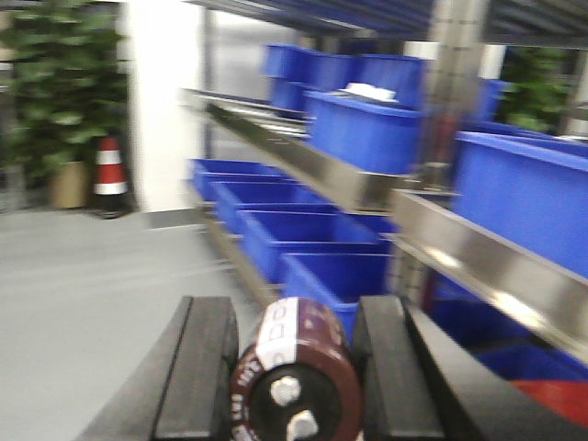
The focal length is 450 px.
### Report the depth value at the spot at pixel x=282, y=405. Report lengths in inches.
3.8 inches

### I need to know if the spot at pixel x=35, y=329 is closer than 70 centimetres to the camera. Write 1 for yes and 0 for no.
0

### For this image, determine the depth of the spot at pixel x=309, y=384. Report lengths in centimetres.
9.6 centimetres

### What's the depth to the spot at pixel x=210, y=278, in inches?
75.3 inches

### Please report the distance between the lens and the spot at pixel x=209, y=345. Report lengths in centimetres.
9.4 centimetres

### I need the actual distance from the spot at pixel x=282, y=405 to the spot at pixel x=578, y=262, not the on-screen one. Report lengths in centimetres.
67.9 centimetres

